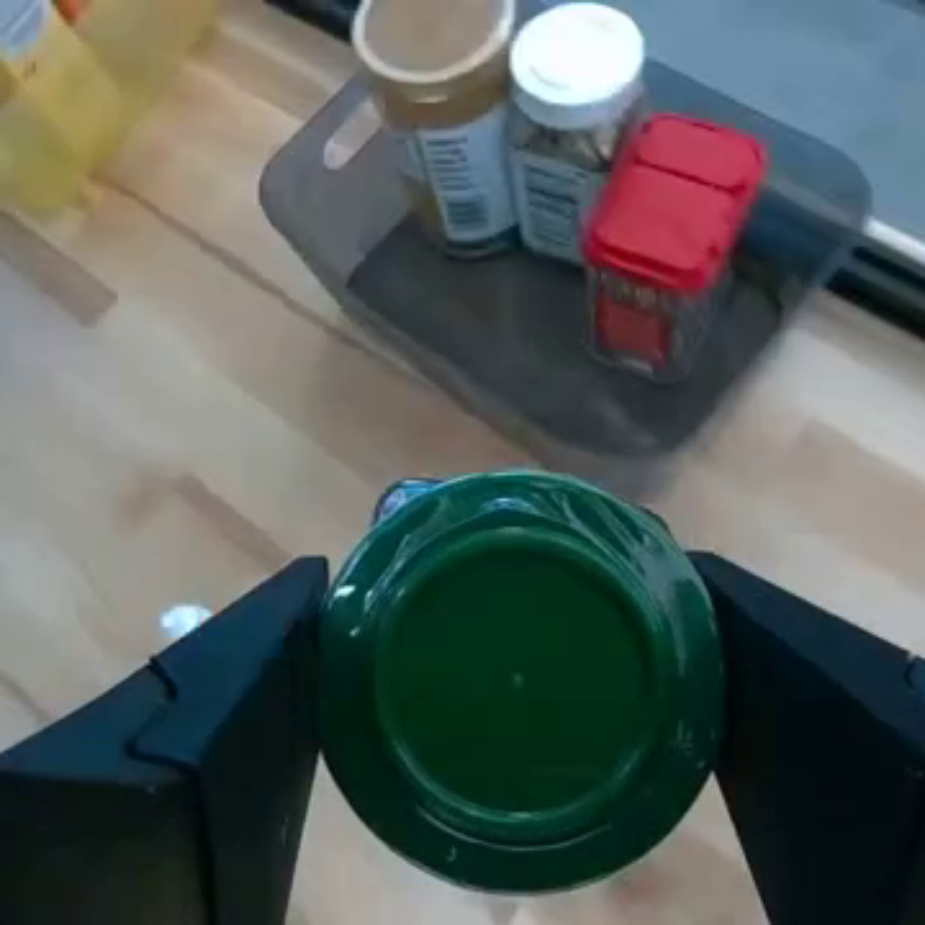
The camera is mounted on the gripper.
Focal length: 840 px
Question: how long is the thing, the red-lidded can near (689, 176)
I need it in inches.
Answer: about 3.7 inches

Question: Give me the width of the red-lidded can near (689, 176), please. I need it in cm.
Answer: about 4.8 centimetres

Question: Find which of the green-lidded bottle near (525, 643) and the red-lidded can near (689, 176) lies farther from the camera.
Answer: the red-lidded can

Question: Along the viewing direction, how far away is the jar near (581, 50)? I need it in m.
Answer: about 0.283 metres

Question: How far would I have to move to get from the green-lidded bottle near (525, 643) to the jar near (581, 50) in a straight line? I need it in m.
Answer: about 0.254 metres

